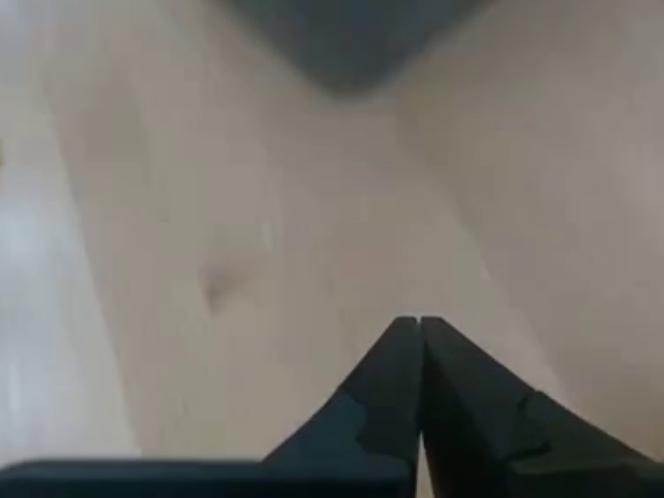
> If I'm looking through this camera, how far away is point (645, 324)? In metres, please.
0.150 meters.
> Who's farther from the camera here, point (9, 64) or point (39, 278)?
Point (9, 64).
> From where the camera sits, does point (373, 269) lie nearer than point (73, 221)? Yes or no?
Yes.
